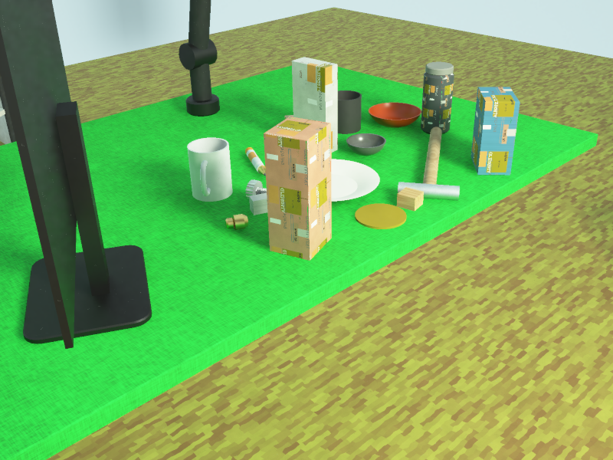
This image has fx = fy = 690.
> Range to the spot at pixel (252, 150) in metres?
1.4m
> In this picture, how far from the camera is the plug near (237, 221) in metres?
1.2m
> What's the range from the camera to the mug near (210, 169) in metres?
1.2m
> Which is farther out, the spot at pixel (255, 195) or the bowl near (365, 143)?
The bowl near (365, 143)
